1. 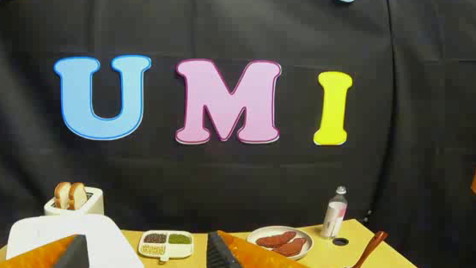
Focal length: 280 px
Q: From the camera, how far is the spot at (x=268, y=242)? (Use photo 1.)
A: About 72.8 cm
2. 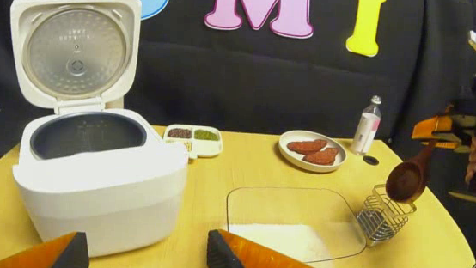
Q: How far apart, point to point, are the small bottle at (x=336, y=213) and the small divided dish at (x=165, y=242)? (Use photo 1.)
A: About 51.6 cm
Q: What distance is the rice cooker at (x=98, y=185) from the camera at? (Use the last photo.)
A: About 26.8 cm
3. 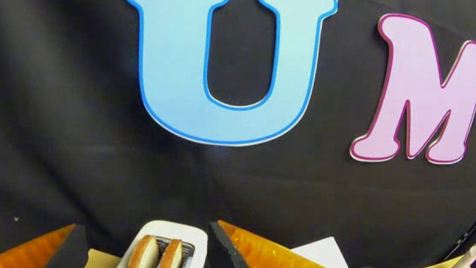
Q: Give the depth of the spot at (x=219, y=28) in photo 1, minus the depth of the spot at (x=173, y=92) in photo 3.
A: 42.2 cm
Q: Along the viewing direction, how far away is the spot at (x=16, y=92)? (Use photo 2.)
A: About 66.9 cm
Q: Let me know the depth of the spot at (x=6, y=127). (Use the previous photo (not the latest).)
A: About 69.9 cm
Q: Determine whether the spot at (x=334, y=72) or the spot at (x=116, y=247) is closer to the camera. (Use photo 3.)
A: The spot at (x=334, y=72)
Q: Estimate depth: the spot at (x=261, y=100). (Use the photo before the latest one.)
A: About 87.7 cm
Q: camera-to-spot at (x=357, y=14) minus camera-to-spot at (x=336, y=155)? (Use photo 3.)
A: About -8.8 cm
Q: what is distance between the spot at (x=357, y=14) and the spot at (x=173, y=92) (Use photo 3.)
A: About 34.3 cm
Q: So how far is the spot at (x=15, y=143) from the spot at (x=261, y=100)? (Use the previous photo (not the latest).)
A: About 88.1 cm
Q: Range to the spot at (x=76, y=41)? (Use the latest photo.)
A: About 36.6 cm
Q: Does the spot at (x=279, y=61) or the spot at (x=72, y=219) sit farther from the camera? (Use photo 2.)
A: The spot at (x=279, y=61)
